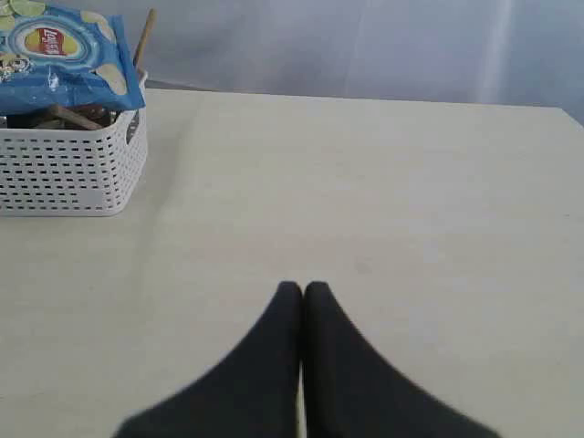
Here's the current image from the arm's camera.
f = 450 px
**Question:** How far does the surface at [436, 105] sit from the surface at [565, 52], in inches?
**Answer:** Approximately 16.4 inches.

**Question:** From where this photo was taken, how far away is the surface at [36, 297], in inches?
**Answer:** About 13.2 inches.

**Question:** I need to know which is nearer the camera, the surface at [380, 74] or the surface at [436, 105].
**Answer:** Should be the surface at [436, 105].

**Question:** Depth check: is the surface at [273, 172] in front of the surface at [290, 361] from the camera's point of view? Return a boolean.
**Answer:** false

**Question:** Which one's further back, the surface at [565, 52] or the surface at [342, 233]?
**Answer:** Looks like the surface at [565, 52].

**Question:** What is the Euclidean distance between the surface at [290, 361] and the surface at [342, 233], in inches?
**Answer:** 13.3 inches or so.

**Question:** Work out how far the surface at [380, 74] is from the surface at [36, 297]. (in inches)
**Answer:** They're about 30.8 inches apart.

